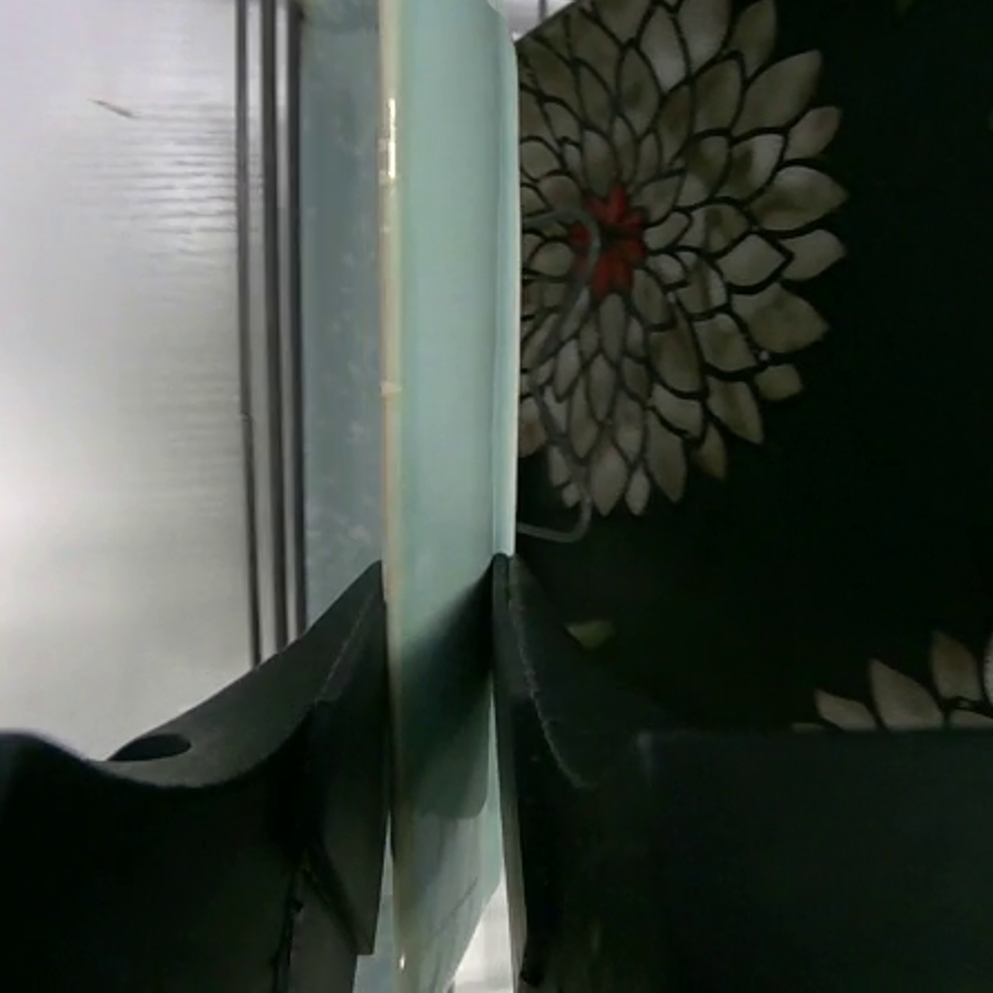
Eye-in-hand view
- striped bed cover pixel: can't see any striped bed cover
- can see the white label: no
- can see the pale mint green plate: yes
